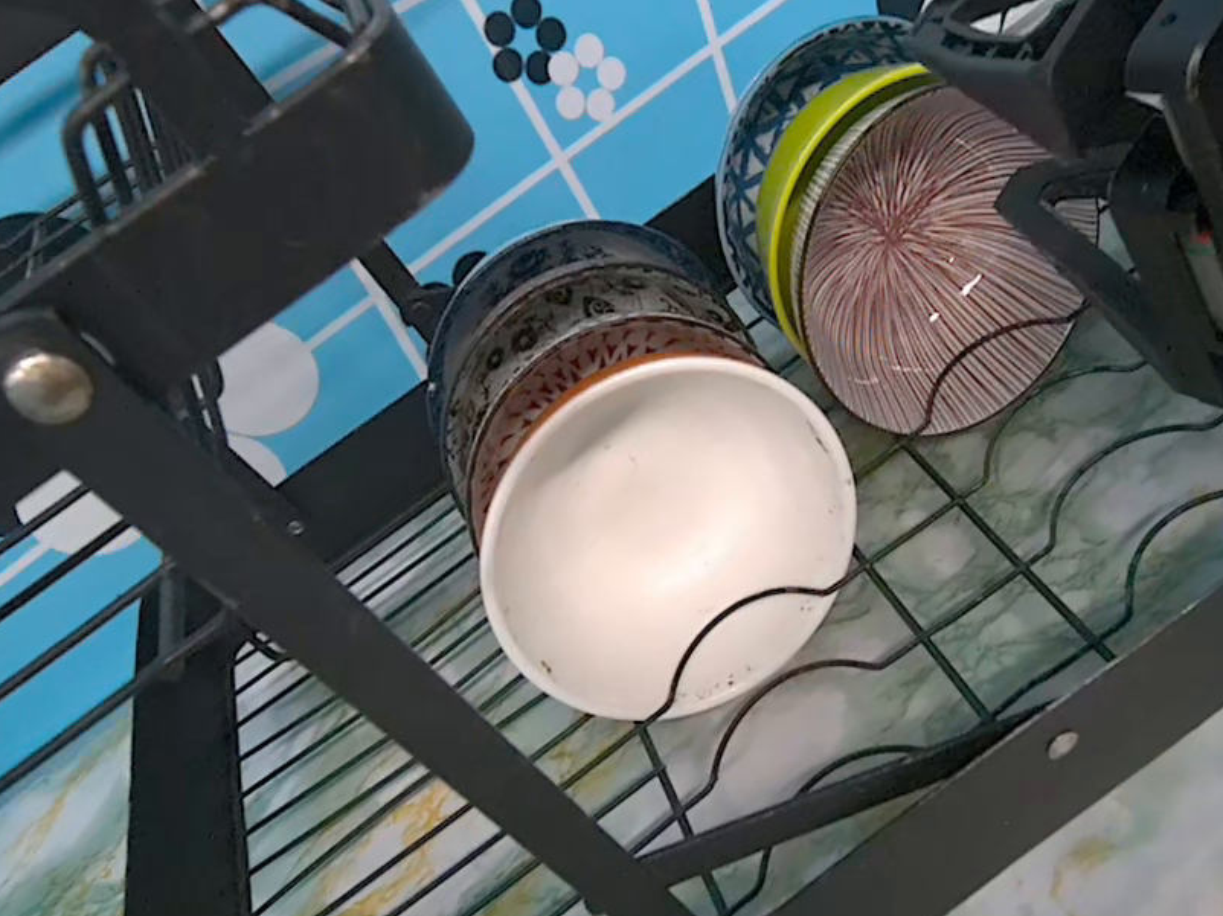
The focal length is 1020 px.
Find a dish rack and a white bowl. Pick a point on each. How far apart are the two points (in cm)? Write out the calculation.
Dish rack: pixel (513, 913), depth ≈ 34.3 cm
White bowl: pixel (676, 494), depth ≈ 35.4 cm
Difference in the image plane ≈ 14.2 cm
Depth difference = 35.4 − 34.3 = 1.1 cm
Total distance = √(difference in the image plane² + depth difference²) = √(14.2² + 1.1²) = 14.2 cm
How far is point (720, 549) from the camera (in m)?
0.359
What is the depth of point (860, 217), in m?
0.354
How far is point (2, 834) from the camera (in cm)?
47.9
